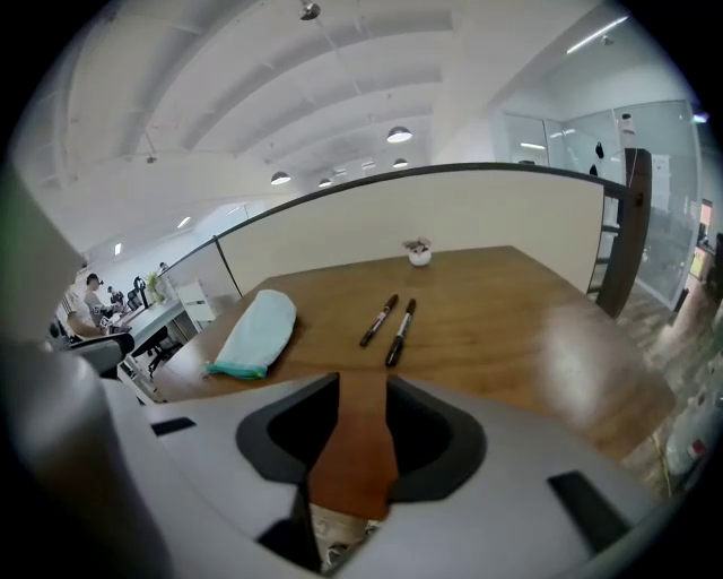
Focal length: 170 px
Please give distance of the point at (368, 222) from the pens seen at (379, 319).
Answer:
about 377 millimetres
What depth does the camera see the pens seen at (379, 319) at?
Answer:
about 297 millimetres
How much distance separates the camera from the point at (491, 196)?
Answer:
about 426 millimetres
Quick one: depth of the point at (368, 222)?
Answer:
about 548 millimetres
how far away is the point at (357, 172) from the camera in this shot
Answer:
about 4610 millimetres
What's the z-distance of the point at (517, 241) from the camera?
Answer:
about 465 millimetres
